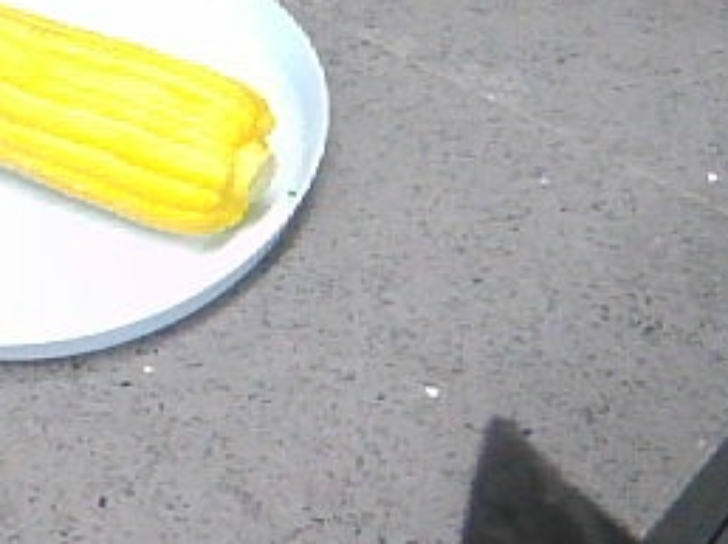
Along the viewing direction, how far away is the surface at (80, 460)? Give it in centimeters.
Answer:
37.2 cm, roughly.
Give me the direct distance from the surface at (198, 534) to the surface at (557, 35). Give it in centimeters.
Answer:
approx 22.1 cm
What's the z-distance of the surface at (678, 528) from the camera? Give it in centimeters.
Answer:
37.9 cm or so.
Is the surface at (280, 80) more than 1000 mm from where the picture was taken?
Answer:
no
